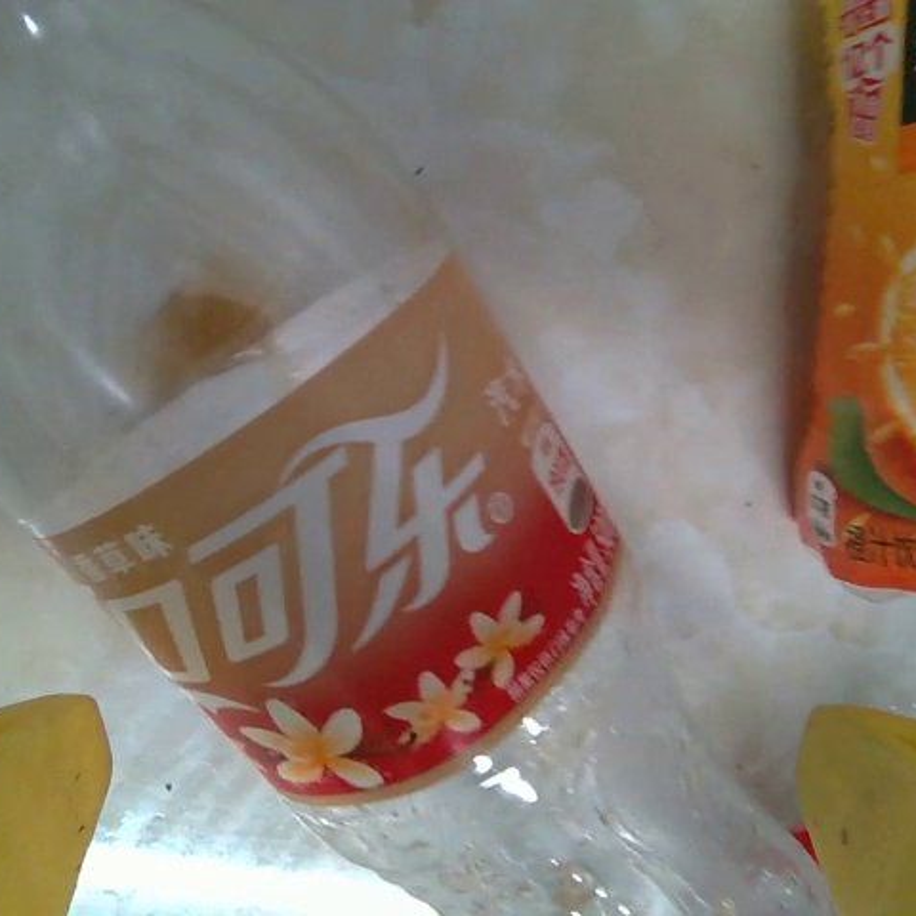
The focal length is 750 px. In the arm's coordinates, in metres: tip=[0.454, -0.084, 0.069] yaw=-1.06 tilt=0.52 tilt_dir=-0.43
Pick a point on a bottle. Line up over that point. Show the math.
Bottle: pixel (407, 647)
Where the gripper would land: (453, 738)
Error right in the picture ~ -0.011 m
Error up in the picture ~ 0.018 m
Picture right, in the arm's axes = (cos(yaw), sin(yaw)) = (cos(-1.06), sin(-1.06)) = (0.489, -0.872)
Picture up, in the arm's axes = (-sin(yaw), cos(yaw)) = (0.872, 0.489)
Move = error right * picture right + error up * picture up = -0.011 * (0.489, -0.872) + 0.018 * (0.872, 0.489) = (0.010, 0.018) m
New position = tip + move = (0.454, -0.084) + (0.010, 0.018) = (0.464, -0.066) m
Distance to move = sqrt(0.010**2 + 0.018**2) = 0.021 m
Lined up before moving (within 0.02 m)? 0.021 >= 0.02, so no
